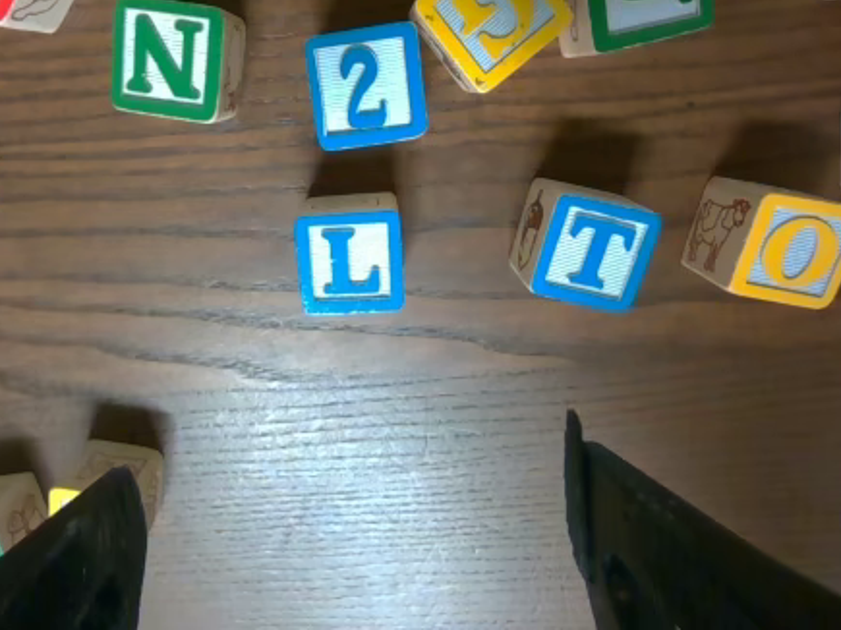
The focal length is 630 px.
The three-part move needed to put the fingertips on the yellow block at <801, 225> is 12.7 centimeters right, 1.4 centimeters up and 9.0 centimeters forward.
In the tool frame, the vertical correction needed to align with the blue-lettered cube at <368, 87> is 4.8 centimeters up.
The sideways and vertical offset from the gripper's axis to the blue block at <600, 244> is 7.3 centimeters right and 0.7 centimeters up.
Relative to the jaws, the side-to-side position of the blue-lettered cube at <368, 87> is 0.7 centimeters right.
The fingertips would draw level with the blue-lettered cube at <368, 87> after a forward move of 10.0 centimeters.
